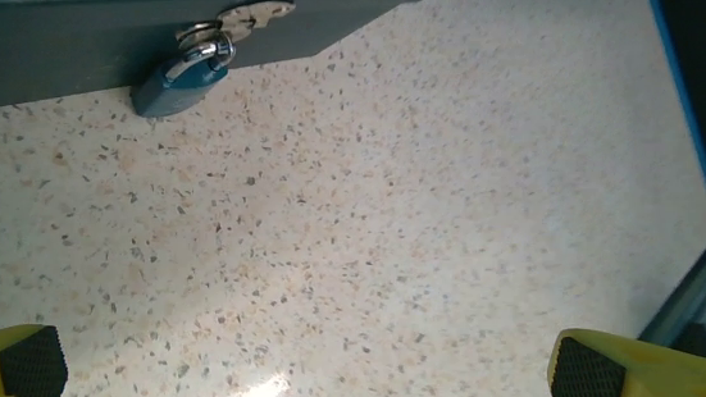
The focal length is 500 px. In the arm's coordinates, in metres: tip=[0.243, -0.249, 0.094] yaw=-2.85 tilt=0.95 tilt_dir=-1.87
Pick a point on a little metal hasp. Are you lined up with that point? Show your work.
Little metal hasp: at (250, 14)
Spot straight below the gripper: (142, 334)
Gap right in the picture ≈ -0.003 m
Gap up in the picture ≈ 0.080 m
Picture right, in the arm's axes = (cos(yaw), sin(yaw)) = (cos(-2.85), sin(-2.85)) = (-0.958, -0.287)
Picture up, in the arm's axes = (-sin(yaw), cos(yaw)) = (0.287, -0.958)
Move = gap right × picture right + gap up × picture up = -0.003 × (-0.958, -0.287) + 0.080 × (0.287, -0.958) = (0.026, -0.076) m
Goal = tip + move = (0.243, -0.249) + (0.026, -0.076) = (0.269, -0.325) m
Distance to move = √(0.026² + (-0.076)²) = 0.080 m
Lined up (within 0.02 m)? 0.080 ≥ 0.02, so no
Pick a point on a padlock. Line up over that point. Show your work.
Padlock: at (183, 81)
Spot straight below the gripper: (142, 334)
Gap right in the picture ≈ -0.005 m, after correcting for the viewing angle (in raw pixels, the point is right of the landing spot)
Gap up in the picture ≈ 0.075 m
Picture right, in the arm's axes = (cos(yaw), sin(yaw)) = (cos(-2.85), sin(-2.85)) = (-0.958, -0.287)
Picture up, in the arm's axes = (-sin(yaw), cos(yaw)) = (0.287, -0.958)
Move = gap right × picture right + gap up × picture up = -0.005 × (-0.958, -0.287) + 0.075 × (0.287, -0.958) = (0.026, -0.070) m
Goal = tip + move = (0.243, -0.249) + (0.026, -0.070) = (0.269, -0.319) m
Distance to move = √(0.026² + (-0.070)²) = 0.075 m
Lined up before moving (within 0.02 m)? 0.075 ≥ 0.02, so no
